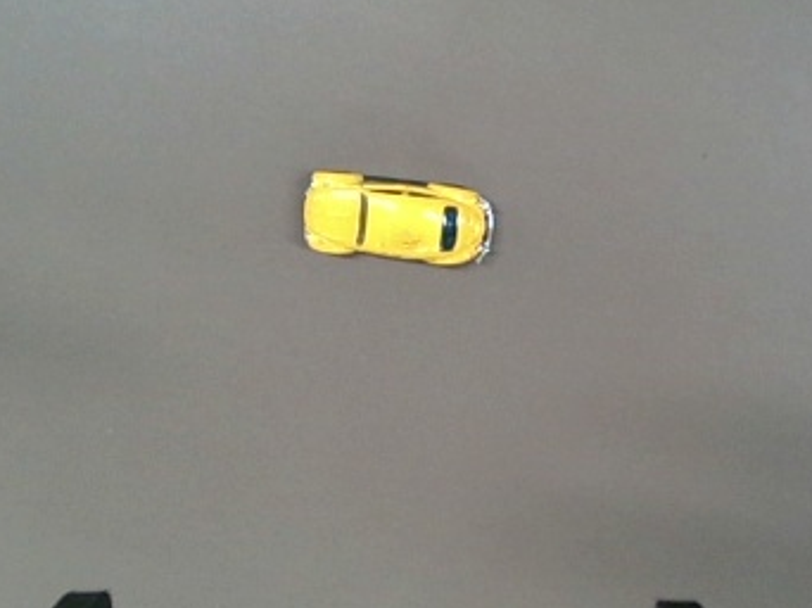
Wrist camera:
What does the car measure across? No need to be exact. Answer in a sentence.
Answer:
The car is approximately 0.04 m in width.
